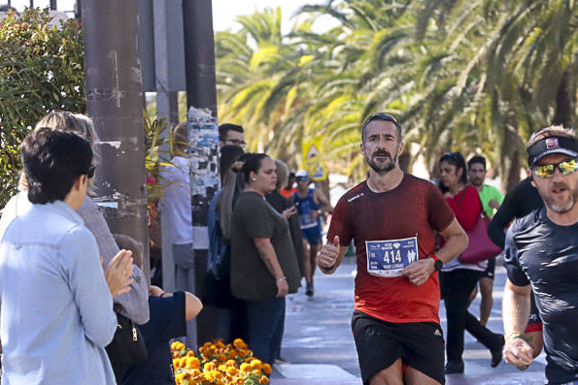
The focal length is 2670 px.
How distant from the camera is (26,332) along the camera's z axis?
809 centimetres

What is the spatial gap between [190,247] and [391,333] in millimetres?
8486

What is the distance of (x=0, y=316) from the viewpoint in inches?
352

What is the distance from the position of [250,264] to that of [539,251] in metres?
10.7

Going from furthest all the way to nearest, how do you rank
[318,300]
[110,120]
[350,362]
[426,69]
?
[426,69], [318,300], [350,362], [110,120]

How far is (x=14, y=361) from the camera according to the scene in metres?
8.18

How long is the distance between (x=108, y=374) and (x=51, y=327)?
448mm

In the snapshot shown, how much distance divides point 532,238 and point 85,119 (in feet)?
6.78

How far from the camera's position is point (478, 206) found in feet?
77.6

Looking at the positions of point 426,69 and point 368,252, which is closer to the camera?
point 368,252

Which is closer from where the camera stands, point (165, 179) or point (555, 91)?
point (165, 179)

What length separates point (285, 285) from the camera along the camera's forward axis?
20.3 m

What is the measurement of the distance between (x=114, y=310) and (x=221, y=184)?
602 inches

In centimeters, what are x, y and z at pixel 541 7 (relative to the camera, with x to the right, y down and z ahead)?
(523, -384, 5530)

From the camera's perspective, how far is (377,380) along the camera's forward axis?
533 inches

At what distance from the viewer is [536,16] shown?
55.8 m

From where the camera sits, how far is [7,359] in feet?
27.1

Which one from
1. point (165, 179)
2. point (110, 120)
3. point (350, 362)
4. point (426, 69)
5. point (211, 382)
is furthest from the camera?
point (426, 69)

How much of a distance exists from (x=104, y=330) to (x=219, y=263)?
13.2m

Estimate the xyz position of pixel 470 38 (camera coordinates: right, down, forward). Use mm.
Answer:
(4438, -3773, 65305)

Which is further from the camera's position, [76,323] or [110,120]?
[110,120]

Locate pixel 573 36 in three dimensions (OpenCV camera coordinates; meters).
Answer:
(5.80, -3.19, 54.43)

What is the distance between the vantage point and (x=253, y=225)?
20.2 meters
